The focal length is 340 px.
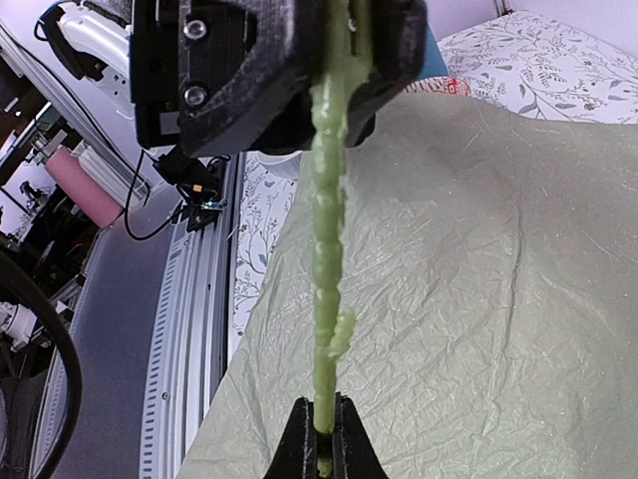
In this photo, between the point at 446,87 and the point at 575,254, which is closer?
the point at 575,254

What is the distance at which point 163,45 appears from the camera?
103 mm

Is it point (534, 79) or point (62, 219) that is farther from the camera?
point (62, 219)

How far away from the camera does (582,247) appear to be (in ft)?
0.789

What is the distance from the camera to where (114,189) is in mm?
813

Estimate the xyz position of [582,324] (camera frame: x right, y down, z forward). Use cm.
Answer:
(20.6, 6.8, 20.6)

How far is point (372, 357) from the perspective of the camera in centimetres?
28.1

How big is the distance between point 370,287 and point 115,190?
81.3 cm

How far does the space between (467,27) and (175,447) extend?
937mm

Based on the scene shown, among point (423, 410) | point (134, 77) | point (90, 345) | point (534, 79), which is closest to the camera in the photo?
point (134, 77)

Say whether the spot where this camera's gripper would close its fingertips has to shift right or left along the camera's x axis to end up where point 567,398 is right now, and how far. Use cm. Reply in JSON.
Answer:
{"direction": "right", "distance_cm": 17.7}

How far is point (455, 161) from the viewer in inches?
12.98

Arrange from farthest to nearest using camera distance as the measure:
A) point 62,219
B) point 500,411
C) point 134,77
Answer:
1. point 62,219
2. point 500,411
3. point 134,77

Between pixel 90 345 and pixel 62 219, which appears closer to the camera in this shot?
pixel 90 345

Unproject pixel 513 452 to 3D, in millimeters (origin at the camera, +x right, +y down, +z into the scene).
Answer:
(134, 149, 178)

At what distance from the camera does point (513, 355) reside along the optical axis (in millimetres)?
224

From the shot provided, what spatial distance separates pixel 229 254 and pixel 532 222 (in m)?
0.394

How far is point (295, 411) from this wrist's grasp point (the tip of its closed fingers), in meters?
0.015

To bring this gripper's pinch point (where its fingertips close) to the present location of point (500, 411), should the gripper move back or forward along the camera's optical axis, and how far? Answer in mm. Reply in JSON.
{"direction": "forward", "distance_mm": 110}

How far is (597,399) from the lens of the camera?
0.552ft

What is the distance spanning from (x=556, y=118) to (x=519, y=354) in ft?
1.000

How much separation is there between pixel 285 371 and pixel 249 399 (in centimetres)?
4.9

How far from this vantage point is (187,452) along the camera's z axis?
0.962 ft

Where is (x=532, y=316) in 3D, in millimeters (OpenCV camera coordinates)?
(171, 64, 233)

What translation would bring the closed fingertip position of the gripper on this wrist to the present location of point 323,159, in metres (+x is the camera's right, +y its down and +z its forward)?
(-0.001, -0.067, -0.033)

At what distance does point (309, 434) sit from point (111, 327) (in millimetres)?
607

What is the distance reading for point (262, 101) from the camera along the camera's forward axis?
64mm
